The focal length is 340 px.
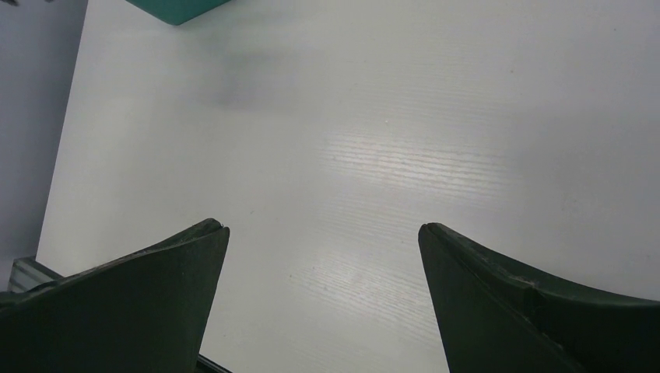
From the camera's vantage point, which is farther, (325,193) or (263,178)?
(263,178)

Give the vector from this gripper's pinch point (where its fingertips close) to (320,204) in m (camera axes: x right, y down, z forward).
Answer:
(-0.005, 0.003, 0.220)

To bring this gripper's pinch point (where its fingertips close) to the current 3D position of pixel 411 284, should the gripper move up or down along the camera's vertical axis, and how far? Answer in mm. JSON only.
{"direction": "down", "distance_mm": 77}

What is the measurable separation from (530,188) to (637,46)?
135 millimetres

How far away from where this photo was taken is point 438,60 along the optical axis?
327mm

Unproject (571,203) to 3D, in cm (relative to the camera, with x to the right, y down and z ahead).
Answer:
(20.1, 1.6, 27.3)

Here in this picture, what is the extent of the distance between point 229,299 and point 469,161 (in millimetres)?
318

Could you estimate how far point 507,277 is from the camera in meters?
0.082

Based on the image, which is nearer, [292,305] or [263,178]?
[292,305]

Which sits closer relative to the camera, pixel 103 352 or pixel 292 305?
pixel 103 352

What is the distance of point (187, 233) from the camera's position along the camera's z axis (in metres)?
0.120

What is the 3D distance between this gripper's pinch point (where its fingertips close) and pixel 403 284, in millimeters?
207

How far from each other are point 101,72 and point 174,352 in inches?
24.38

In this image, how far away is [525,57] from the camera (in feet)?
0.968

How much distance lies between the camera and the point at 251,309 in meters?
0.397

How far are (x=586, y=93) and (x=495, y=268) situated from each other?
0.885ft

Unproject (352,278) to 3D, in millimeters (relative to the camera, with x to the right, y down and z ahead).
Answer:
(26, 97, 347)

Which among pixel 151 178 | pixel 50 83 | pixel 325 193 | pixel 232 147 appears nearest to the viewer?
pixel 325 193

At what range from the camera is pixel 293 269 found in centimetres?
37.7

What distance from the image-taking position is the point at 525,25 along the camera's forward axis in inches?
11.69

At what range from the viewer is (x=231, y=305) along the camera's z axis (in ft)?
1.345

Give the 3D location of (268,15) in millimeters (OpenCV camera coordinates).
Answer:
(-75, -214, 421)

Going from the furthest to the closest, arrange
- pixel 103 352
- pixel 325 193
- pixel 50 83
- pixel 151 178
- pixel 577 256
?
pixel 50 83
pixel 151 178
pixel 325 193
pixel 577 256
pixel 103 352

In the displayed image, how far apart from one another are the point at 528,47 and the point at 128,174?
1.768 feet

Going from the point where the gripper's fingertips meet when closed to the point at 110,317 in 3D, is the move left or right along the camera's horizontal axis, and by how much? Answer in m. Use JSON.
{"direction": "left", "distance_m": 0.043}

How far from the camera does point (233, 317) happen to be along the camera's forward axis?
408 mm

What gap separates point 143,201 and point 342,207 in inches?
12.47
